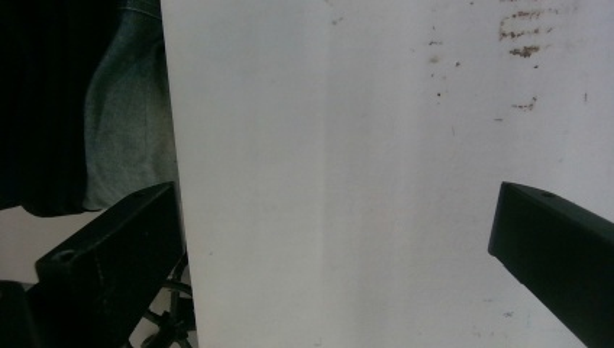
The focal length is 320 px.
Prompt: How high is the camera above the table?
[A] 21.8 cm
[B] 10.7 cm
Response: A

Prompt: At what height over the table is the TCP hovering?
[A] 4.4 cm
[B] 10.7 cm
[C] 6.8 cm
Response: B

